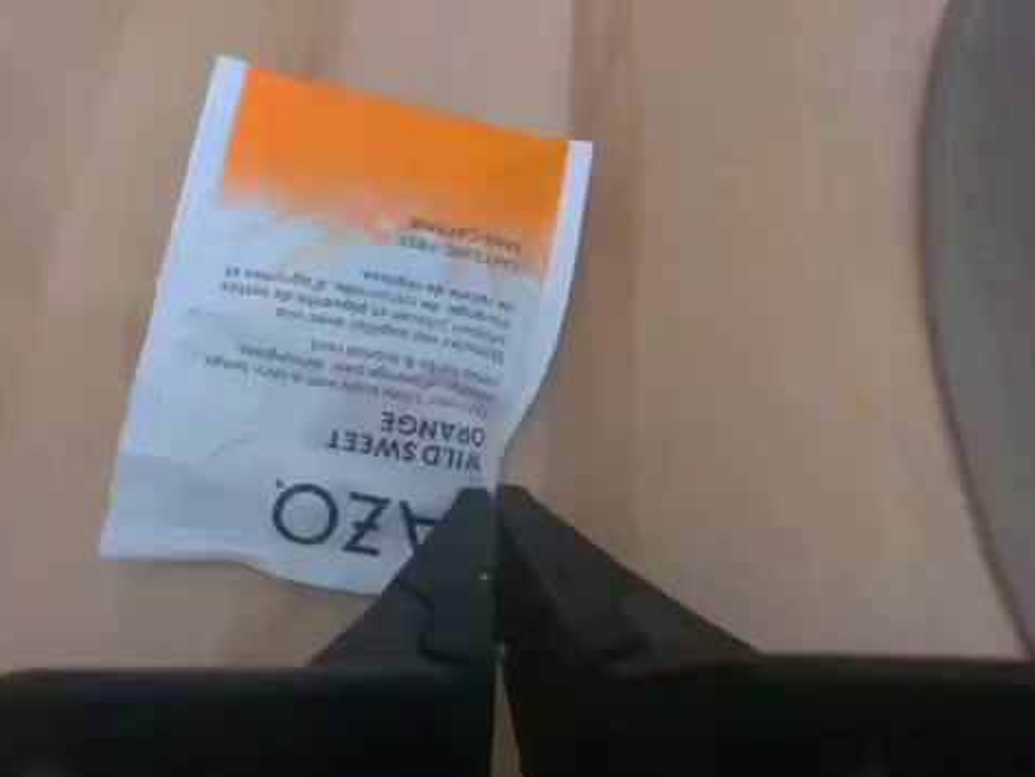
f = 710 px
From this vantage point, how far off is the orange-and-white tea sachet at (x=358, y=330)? 11.5 cm
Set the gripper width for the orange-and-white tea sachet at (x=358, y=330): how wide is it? 6.4 cm
